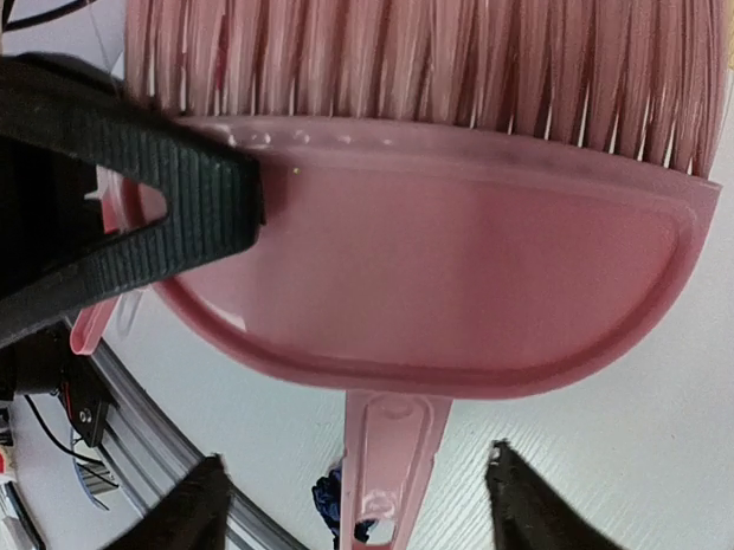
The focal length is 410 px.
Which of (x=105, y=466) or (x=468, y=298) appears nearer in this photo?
(x=468, y=298)

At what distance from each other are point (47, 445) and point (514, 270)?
55.9cm

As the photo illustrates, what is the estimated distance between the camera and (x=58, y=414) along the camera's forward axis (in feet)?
1.154

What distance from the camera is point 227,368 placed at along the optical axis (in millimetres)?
257

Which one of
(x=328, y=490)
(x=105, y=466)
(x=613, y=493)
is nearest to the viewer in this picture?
(x=613, y=493)

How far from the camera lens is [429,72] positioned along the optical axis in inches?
2.06

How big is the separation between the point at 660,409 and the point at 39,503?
69.7cm

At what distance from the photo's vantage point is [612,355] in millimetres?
67

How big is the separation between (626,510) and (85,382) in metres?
0.418

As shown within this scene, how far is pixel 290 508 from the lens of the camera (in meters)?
0.227

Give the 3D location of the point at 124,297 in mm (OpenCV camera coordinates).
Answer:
(-213, 20, 315)

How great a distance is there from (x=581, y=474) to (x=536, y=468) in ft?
0.077

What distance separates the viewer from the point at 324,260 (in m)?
0.068

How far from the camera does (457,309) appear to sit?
0.068 m

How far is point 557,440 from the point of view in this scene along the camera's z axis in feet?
0.559

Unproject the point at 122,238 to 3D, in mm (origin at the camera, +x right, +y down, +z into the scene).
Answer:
(-42, -6, 62)

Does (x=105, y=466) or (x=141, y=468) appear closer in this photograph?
(x=141, y=468)

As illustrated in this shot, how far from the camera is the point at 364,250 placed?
0.217 ft

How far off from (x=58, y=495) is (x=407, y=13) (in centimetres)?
58.2

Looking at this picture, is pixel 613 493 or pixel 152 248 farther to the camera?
pixel 613 493

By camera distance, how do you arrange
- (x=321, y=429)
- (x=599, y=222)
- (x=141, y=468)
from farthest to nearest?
1. (x=141, y=468)
2. (x=321, y=429)
3. (x=599, y=222)

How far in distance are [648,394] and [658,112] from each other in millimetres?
155

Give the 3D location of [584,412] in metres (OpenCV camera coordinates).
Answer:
(0.103, 0.065, 0.167)
